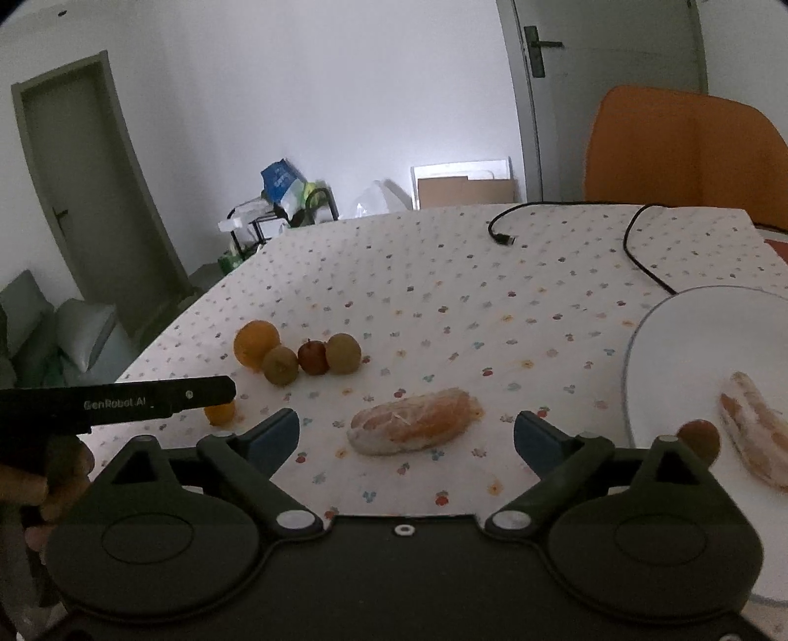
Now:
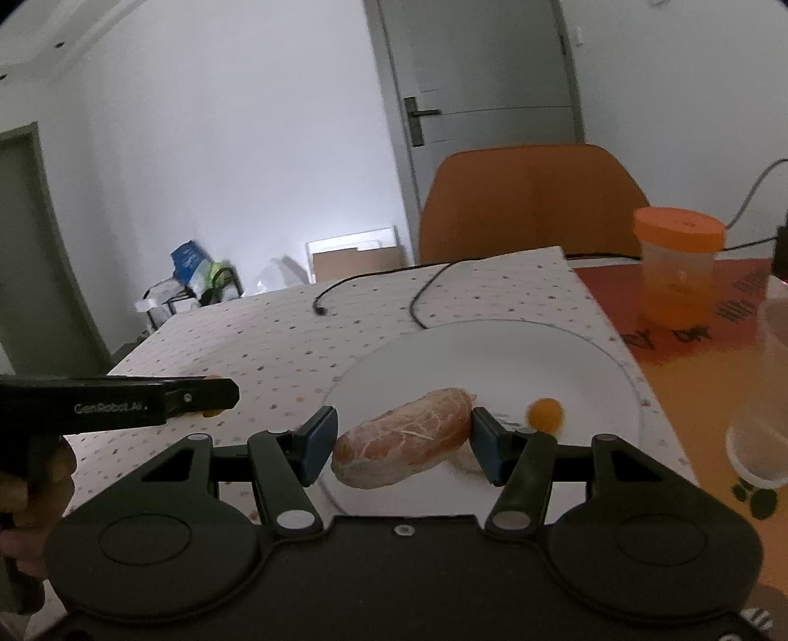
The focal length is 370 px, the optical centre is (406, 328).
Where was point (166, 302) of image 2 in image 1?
[252, 223]
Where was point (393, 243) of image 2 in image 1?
[506, 175]
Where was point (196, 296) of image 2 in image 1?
[286, 216]
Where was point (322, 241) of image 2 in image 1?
[429, 166]
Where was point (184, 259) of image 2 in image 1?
[275, 177]
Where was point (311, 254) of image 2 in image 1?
[416, 179]
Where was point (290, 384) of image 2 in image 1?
[500, 338]
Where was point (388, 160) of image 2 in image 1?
[505, 88]
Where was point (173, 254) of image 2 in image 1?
[263, 173]
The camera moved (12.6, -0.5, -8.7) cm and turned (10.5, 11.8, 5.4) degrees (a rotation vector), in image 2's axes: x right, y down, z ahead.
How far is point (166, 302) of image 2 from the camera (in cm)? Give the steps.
Same point in image 1: (252, 223)
Lens distortion: too large to triangulate
Depth ≈ 185.0 cm
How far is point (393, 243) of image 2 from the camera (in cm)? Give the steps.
Same point in image 1: (506, 175)
Lens distortion: too large to triangulate
Depth ≈ 171.7 cm
